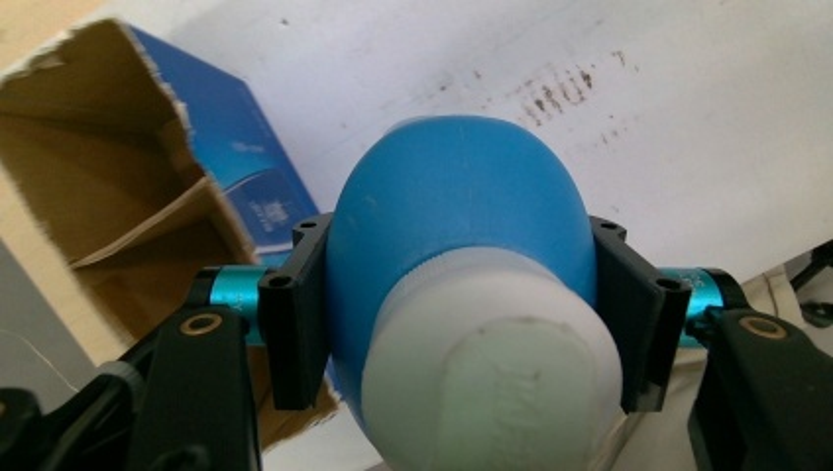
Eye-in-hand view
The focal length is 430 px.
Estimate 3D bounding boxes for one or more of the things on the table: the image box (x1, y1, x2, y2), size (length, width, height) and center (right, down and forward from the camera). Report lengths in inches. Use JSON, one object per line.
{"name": "blue cardboard box", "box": [132, 27, 318, 265], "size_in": [5.9, 0.4, 6.1], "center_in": [-4.6, -2.5, 12.3]}

